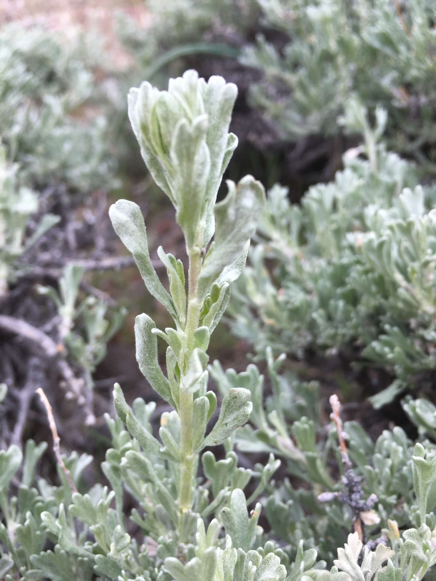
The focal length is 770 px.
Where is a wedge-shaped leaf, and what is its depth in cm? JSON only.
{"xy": [189, 173], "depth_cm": 16.5}
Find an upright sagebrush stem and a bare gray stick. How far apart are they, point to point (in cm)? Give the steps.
Upright sagebrush stem: at (196, 311), depth ≈ 18.1 cm
Bare gray stick: at (56, 439), depth ≈ 22.7 cm
Difference across the image ≈ 5.8 cm
Depth difference = 22.7 − 18.1 = 4.6 cm
Straight-line distance = √(difference across the image² + depth difference²) = √(5.8² + 4.6²) = 7.4 cm
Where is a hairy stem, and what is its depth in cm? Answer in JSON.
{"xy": [185, 396], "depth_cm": 18.6}
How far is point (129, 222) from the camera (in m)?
0.18
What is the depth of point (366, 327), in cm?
29.3
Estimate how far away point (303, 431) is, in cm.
24.1
